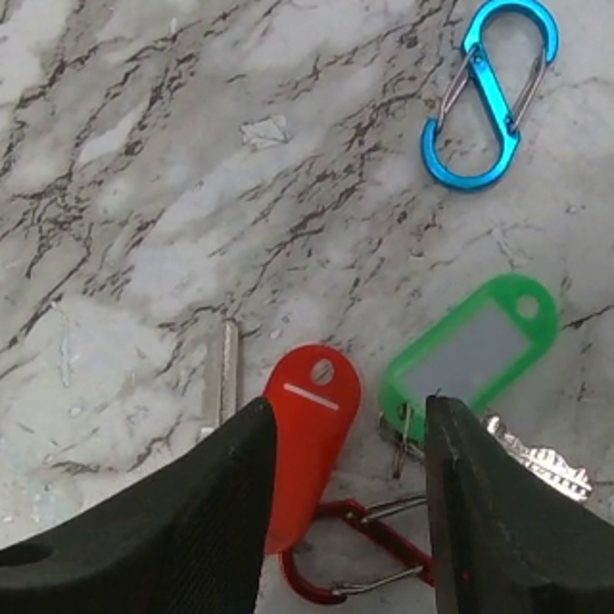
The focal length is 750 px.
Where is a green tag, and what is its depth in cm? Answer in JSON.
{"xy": [471, 354], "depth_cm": 17.7}
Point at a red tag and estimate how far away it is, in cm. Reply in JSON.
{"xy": [306, 425], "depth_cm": 17.1}
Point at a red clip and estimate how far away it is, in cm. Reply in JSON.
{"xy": [365, 545], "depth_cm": 17.3}
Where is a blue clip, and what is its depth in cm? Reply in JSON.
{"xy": [486, 91], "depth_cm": 18.1}
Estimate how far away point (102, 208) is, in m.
0.178
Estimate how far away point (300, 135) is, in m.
0.183
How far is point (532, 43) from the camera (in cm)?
18.8
